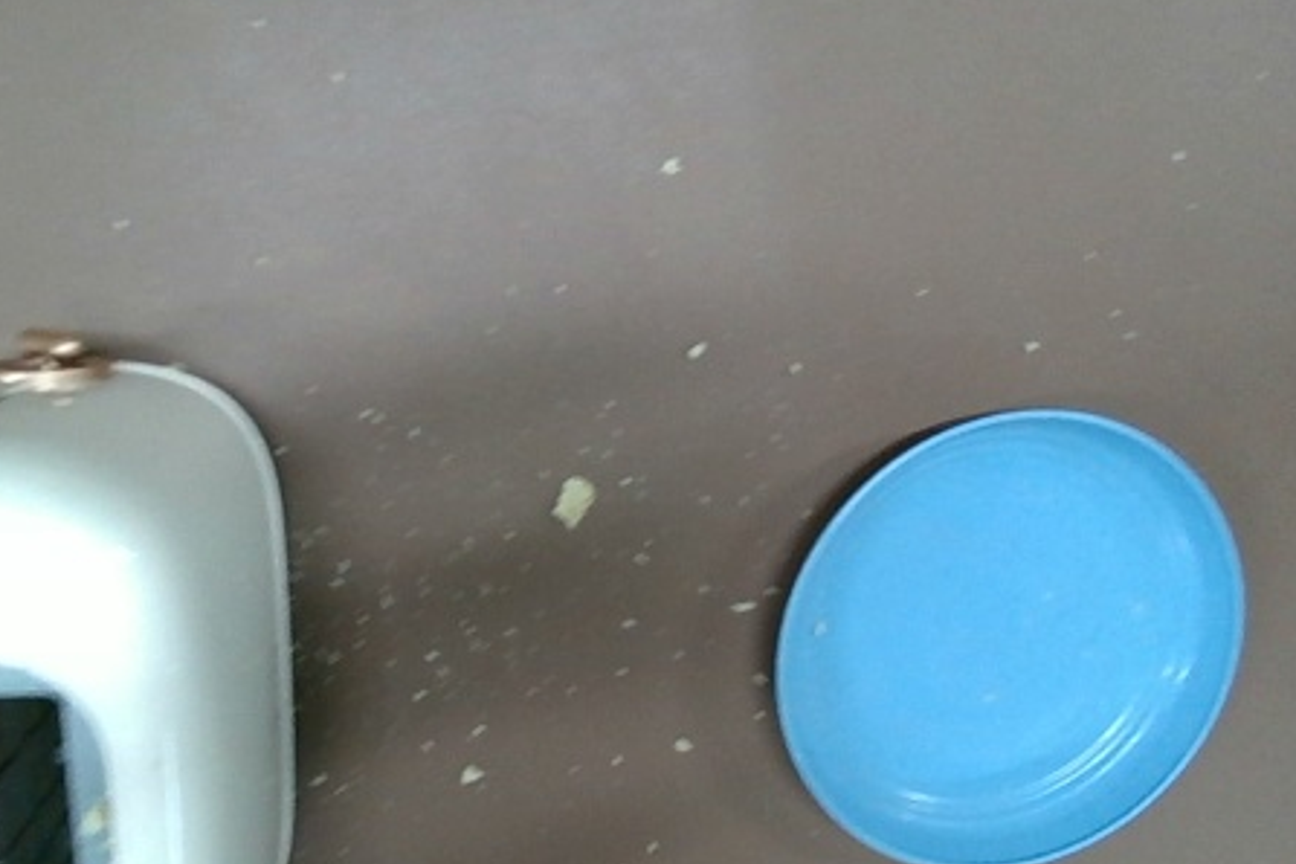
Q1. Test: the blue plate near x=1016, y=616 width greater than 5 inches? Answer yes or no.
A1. yes

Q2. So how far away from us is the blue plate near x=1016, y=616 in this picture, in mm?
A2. It's roughly 471 millimetres from the lens.

